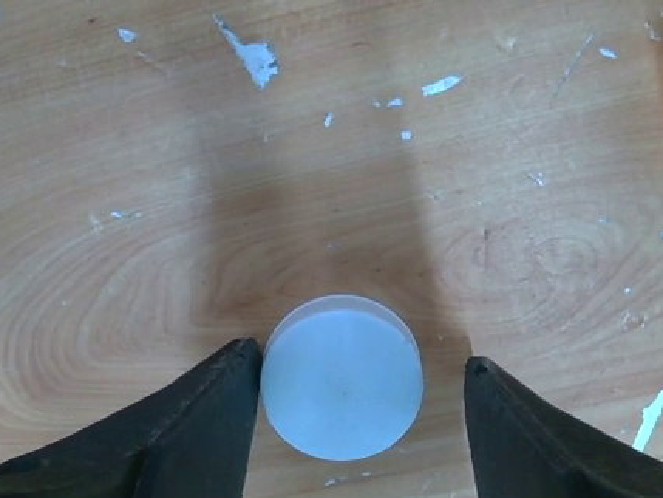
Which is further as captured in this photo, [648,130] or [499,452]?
[648,130]

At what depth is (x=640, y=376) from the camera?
0.493 feet

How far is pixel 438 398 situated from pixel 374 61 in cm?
8.4

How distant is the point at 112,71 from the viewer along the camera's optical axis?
0.139 m

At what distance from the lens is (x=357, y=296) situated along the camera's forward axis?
0.148 m

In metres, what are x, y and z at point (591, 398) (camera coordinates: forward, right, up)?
(0.152, 0.068, -0.039)

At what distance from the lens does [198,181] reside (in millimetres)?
143

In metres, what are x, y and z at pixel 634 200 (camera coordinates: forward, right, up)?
(0.142, 0.072, 0.012)

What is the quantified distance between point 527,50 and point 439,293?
59 millimetres

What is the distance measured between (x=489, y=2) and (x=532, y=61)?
0.63 inches

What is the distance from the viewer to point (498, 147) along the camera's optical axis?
5.52 inches

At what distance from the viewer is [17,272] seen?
0.487ft

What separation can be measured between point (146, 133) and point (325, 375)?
6.9cm

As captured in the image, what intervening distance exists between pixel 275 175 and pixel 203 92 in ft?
0.080

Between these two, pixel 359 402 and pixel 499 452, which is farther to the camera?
pixel 359 402

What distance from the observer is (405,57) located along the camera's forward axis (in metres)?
0.137

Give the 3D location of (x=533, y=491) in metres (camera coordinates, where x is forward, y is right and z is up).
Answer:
(0.083, 0.029, -0.035)

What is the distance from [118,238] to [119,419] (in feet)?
0.195

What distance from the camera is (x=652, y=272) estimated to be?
145 mm

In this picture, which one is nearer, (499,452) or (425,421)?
(499,452)

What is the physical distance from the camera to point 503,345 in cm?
15.0
